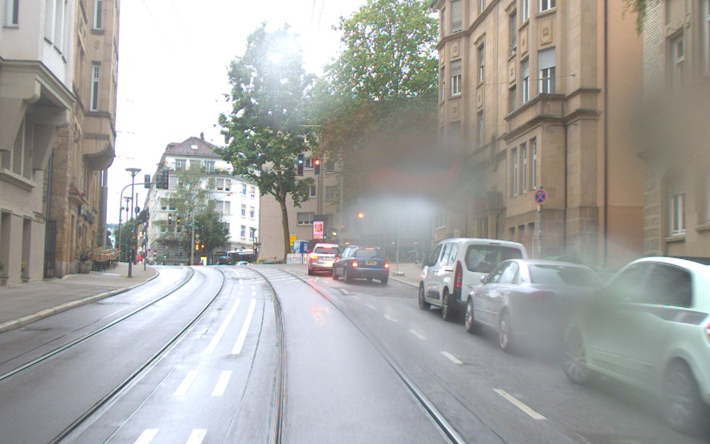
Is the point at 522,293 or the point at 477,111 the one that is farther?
the point at 477,111

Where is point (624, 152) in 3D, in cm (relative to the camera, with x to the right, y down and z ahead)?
(984, -239, 2923)

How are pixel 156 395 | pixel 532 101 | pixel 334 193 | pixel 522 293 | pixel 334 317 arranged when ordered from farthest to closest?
1. pixel 334 193
2. pixel 532 101
3. pixel 334 317
4. pixel 522 293
5. pixel 156 395

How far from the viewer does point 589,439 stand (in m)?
6.37

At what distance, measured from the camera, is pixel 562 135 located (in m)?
30.3

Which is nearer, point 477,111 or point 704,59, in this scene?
point 704,59

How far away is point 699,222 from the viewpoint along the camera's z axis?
19093 millimetres

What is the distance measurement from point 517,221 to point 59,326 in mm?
22412

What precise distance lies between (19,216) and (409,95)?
50.5 metres

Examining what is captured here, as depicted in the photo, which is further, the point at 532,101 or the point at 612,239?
the point at 532,101

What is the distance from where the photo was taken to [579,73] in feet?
96.6

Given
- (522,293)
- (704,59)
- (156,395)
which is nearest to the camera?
(156,395)

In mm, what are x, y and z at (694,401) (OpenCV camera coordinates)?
(3016, 1519, 7073)

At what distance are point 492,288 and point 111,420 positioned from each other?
8.32m

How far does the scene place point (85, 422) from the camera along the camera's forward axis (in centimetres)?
648

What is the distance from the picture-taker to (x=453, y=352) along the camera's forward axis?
1145cm

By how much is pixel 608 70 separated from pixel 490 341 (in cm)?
1888

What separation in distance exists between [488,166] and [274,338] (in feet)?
95.3

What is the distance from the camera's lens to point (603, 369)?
30.2 feet

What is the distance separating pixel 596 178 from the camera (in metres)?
29.0

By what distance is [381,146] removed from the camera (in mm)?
68765

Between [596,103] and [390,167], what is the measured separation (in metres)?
40.8

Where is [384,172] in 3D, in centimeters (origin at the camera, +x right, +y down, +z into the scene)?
(259, -415, 7014)
